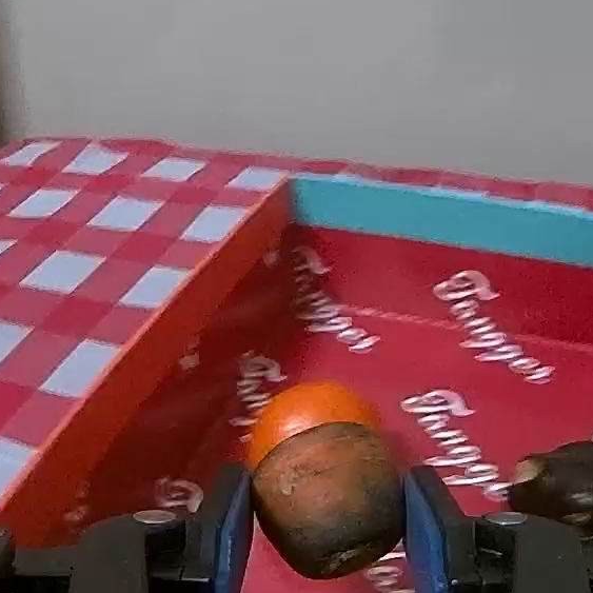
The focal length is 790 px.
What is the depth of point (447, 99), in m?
0.490
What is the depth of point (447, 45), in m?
0.473
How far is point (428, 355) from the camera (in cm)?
30.3
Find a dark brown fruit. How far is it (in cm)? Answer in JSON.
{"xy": [327, 491], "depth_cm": 13.0}
